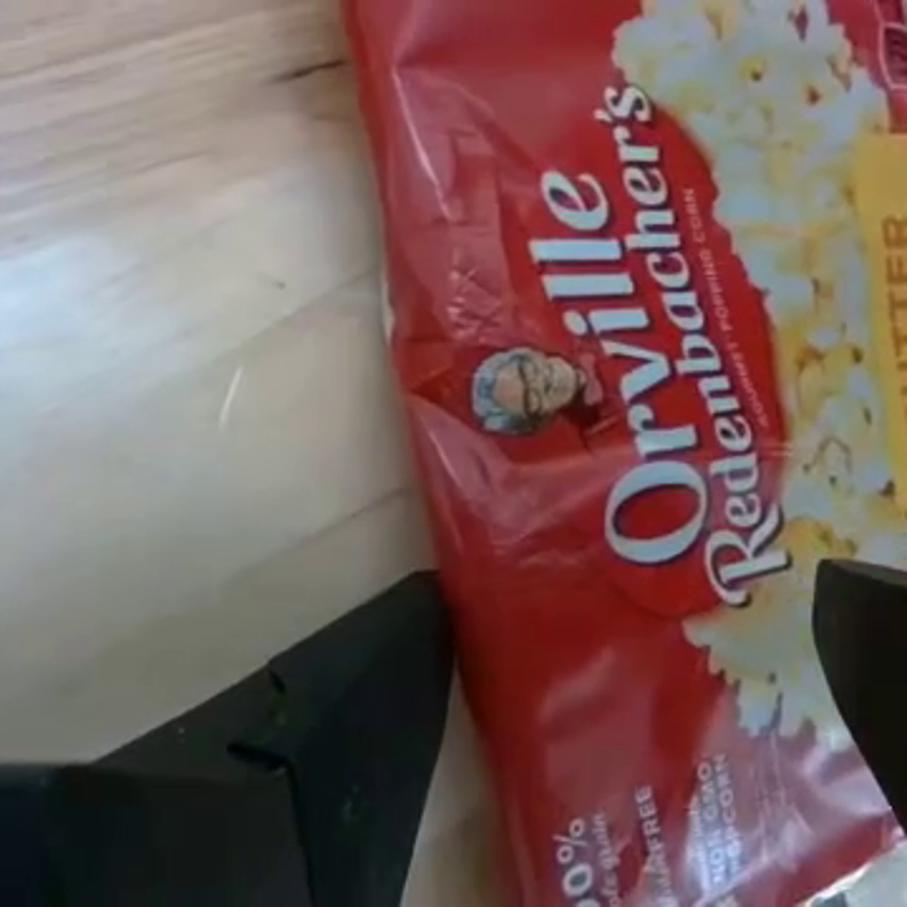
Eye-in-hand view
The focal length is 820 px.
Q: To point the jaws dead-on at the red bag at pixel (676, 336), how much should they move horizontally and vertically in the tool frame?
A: In the gripper's frame, pointing the fingers straight at the red bag at pixel (676, 336) calls for a shift of 0.006m to the right and 0.033m up.
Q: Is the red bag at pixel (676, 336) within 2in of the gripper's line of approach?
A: Yes.
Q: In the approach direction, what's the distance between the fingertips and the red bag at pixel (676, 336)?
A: The forward offset of the red bag at pixel (676, 336) from the gripper's fingertips along the approach axis is 0.014m.
